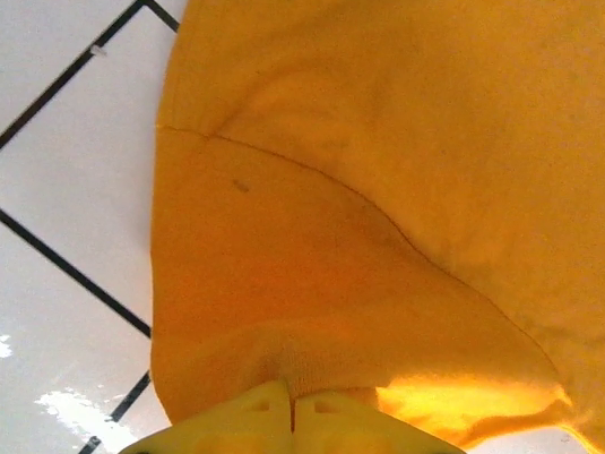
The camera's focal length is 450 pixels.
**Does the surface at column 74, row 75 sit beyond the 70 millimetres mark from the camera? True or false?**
True

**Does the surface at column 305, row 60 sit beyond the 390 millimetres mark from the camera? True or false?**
False

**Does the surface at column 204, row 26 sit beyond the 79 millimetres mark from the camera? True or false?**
True

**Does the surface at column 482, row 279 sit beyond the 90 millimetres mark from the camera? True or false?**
True

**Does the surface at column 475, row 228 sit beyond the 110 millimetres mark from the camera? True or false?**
True

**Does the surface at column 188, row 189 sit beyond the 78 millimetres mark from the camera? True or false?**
True

